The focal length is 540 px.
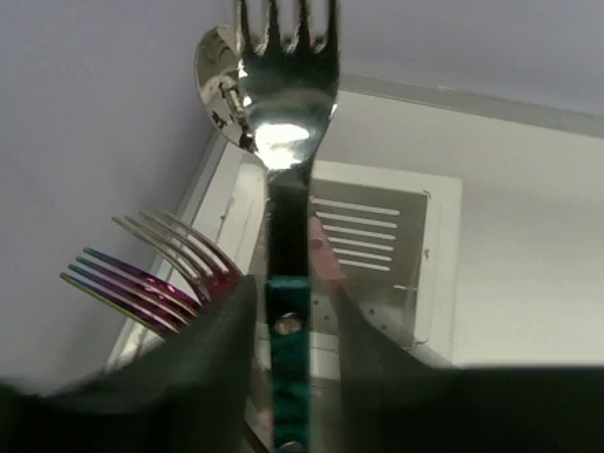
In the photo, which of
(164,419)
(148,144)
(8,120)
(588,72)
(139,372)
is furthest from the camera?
(588,72)

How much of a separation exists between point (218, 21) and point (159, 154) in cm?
13.9

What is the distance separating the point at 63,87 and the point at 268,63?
207 millimetres

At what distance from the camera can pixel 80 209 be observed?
322mm

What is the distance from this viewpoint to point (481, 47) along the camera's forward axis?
0.424m

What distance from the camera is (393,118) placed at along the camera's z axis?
1.451ft

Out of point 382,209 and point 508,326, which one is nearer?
point 382,209

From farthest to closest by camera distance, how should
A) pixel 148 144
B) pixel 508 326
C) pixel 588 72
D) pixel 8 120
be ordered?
1. pixel 588 72
2. pixel 148 144
3. pixel 508 326
4. pixel 8 120

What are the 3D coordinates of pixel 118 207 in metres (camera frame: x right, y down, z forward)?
(-0.124, -0.012, 0.365)

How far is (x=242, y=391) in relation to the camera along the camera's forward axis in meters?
0.120

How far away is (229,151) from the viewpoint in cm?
43.5

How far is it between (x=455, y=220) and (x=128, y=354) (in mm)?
243

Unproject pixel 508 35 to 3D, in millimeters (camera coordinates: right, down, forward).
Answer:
(159, -147, 408)

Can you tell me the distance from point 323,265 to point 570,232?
218mm

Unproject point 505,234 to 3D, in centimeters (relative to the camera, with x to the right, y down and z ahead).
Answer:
(14.7, 0.5, 38.2)

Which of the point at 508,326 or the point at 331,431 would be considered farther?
the point at 508,326

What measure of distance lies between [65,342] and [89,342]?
2.6 cm

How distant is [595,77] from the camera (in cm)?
41.7

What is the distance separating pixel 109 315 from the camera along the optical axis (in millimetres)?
377

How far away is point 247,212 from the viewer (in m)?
0.246

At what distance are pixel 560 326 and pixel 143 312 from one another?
0.911ft

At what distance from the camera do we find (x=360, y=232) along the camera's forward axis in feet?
0.917
